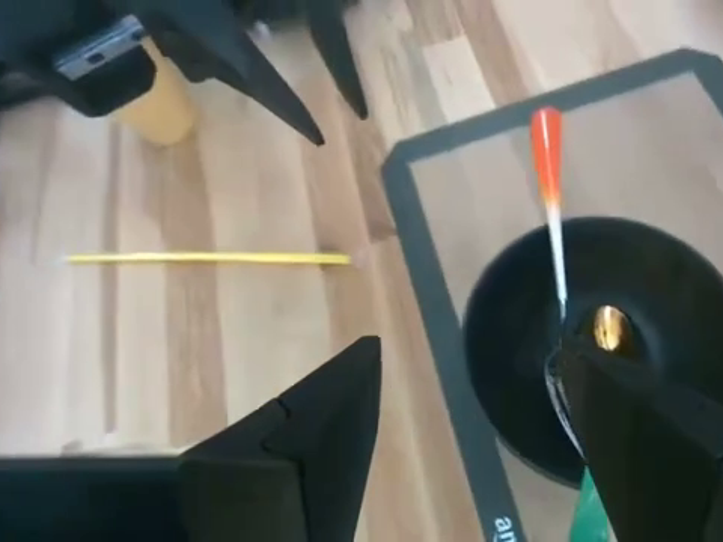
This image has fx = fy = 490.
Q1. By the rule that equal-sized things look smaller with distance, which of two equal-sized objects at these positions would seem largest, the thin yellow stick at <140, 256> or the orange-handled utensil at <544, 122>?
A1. The orange-handled utensil

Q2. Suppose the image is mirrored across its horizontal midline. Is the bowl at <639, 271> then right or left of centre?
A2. Right

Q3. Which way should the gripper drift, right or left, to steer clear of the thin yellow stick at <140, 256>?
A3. Right

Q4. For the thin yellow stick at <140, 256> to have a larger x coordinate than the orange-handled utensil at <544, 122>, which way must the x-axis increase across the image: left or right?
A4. Left

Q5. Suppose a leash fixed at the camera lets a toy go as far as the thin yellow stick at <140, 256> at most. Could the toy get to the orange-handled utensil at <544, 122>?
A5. Yes

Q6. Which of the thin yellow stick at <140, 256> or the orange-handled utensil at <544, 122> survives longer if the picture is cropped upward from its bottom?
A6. The orange-handled utensil

